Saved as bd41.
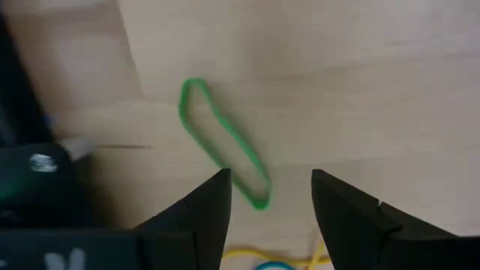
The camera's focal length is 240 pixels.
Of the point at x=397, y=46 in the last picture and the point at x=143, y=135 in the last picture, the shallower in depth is the point at x=397, y=46 in the last picture.
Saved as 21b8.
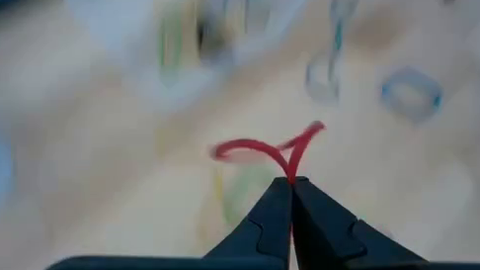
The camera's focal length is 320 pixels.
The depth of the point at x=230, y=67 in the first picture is 11.7 centimetres.
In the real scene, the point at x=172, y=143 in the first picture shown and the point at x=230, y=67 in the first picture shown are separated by 5.1 centimetres, point to point.
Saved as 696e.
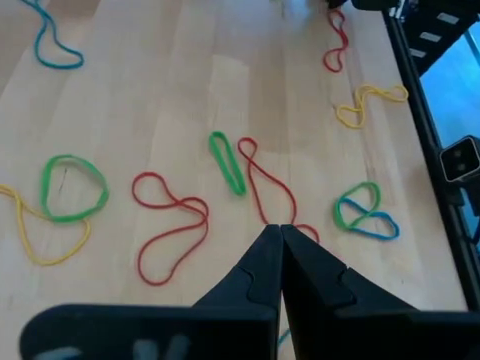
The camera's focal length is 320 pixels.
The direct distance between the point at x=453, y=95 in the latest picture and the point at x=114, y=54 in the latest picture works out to 212.3 centimetres.
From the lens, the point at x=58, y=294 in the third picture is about 23.1 centimetres away.
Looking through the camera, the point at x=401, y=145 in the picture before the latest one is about 34.6 centimetres away.
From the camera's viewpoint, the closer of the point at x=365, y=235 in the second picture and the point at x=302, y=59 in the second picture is the point at x=365, y=235 in the second picture.
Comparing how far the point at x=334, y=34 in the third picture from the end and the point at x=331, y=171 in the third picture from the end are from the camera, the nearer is the point at x=334, y=34 in the third picture from the end.
